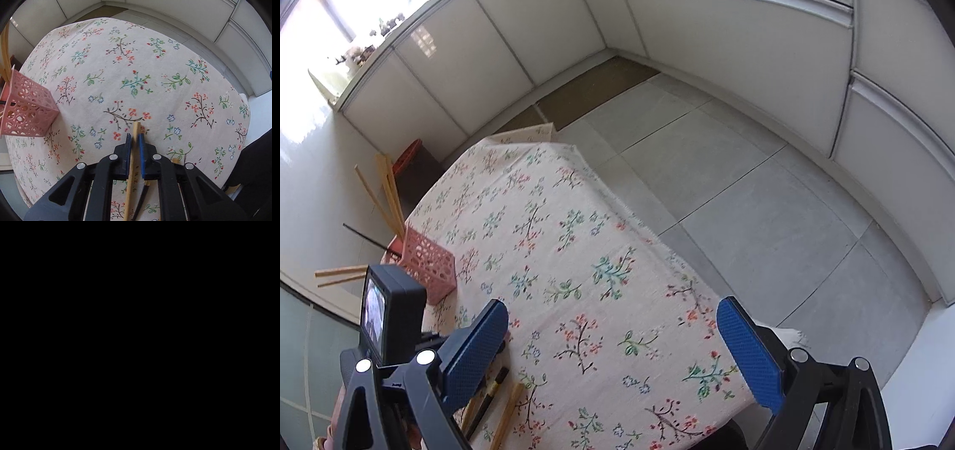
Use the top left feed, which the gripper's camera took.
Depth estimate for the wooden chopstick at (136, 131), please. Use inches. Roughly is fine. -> About 5 inches
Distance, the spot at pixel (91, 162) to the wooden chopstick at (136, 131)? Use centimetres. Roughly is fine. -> About 8 centimetres
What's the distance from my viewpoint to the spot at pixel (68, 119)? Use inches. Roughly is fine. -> About 5 inches
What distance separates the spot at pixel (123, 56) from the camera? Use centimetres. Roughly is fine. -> About 15 centimetres
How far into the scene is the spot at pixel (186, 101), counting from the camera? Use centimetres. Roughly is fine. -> About 13 centimetres
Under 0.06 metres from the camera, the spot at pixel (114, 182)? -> No
